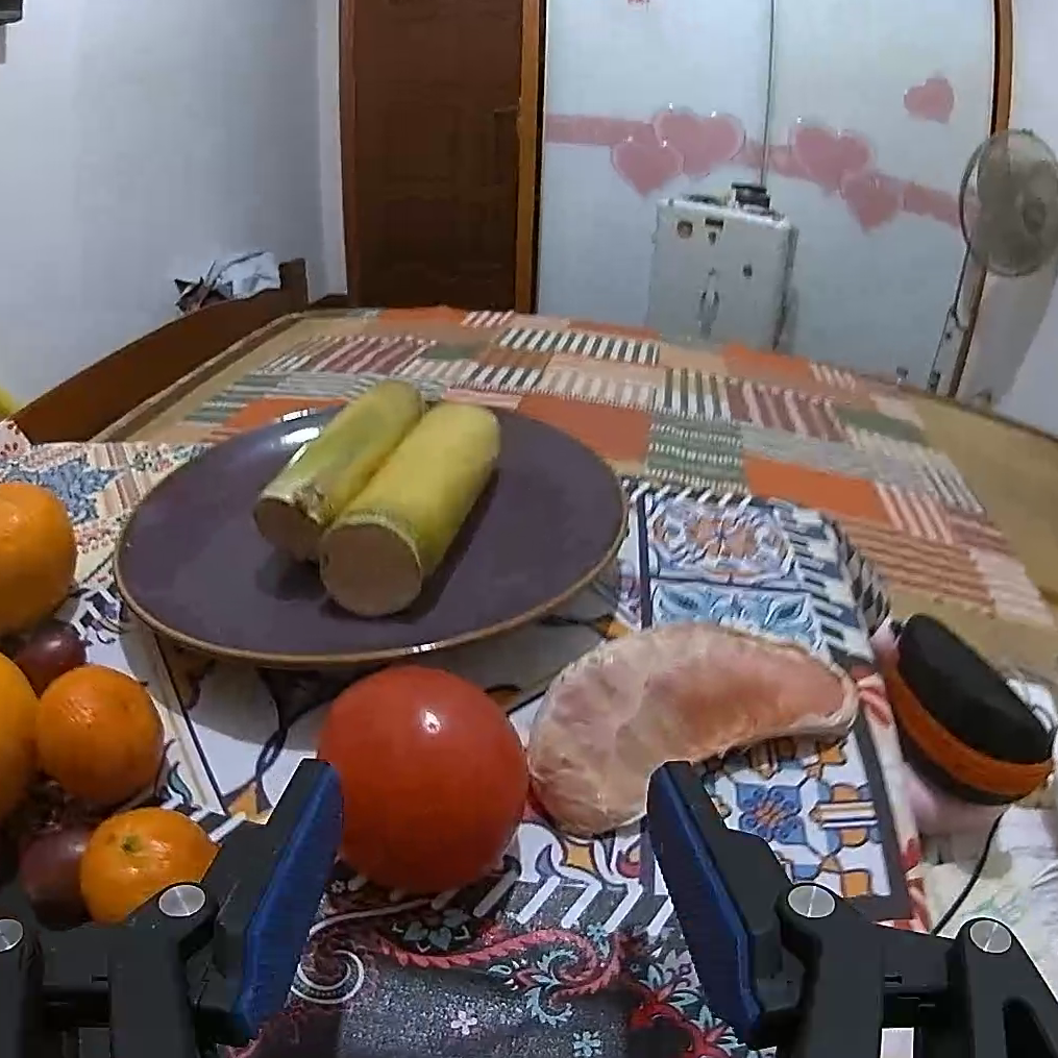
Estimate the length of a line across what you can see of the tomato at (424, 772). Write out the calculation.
Real span ≈ 4.9 cm
Edges: (400, 667), (453, 890)
Span in the image = √((453 − 400)² + (890 − 667)²) = 229 px
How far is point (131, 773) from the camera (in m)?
0.143
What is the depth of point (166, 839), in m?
0.117
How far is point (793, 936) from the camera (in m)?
0.067
